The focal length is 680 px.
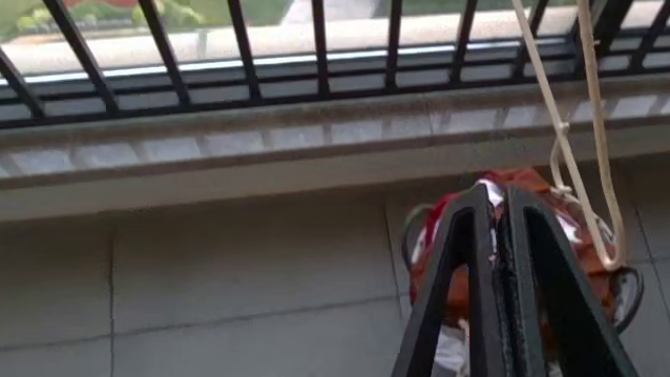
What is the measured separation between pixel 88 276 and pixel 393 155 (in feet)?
2.249

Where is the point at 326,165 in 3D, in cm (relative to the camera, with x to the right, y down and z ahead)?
(-1.3, -4.7, 143.5)

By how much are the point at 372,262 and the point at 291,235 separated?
186 mm

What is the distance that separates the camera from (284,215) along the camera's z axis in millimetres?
1551

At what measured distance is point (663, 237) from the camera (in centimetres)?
150.8

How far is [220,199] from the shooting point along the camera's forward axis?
1.527 meters

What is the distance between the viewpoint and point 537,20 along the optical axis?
1.194 metres

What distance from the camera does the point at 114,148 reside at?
1.349 m

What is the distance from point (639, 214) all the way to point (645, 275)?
148 mm

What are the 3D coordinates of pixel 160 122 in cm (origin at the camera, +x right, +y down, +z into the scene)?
(-32.3, -12.3, 136.9)

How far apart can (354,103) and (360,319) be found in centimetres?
45.4

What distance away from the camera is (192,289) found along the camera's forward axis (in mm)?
1496

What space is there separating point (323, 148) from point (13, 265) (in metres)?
0.711

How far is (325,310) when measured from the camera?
4.823 ft

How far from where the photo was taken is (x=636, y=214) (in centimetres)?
152.8

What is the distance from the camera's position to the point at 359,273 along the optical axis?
1497 millimetres

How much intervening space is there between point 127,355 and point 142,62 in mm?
590

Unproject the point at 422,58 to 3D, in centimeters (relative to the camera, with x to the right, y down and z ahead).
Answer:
(17.4, -25.3, 134.6)

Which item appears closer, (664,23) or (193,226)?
(664,23)

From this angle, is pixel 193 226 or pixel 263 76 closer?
pixel 263 76

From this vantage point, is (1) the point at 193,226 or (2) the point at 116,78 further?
(1) the point at 193,226
